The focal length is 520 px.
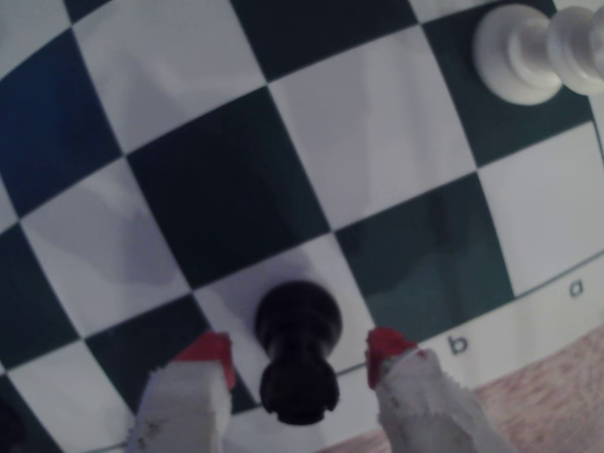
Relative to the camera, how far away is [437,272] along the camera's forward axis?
12.2 centimetres

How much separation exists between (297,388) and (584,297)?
0.287 ft

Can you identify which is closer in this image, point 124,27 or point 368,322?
point 124,27

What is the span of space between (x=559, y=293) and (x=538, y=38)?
0.232 feet

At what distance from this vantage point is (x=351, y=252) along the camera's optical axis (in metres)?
0.121

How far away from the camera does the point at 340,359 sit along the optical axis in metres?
0.129

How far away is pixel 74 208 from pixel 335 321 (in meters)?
0.070

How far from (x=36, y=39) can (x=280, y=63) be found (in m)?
0.064

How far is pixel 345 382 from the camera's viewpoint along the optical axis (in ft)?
0.429

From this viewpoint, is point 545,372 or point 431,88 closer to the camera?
point 431,88

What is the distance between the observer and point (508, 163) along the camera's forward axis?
115mm

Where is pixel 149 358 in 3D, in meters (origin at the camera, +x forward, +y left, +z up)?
(0.128, 0.041, -0.035)

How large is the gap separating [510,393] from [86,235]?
0.125 m

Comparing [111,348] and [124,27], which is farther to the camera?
[111,348]

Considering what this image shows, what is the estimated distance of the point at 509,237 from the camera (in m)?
0.120

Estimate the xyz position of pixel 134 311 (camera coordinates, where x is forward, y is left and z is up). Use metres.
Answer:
(0.124, 0.043, -0.021)

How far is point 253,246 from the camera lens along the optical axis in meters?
0.120

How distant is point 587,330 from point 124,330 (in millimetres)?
130

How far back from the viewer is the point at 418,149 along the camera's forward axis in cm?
11.4

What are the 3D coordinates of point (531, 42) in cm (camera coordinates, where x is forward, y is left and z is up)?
(9.0, -4.6, 3.8)

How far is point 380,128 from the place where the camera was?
4.45 inches
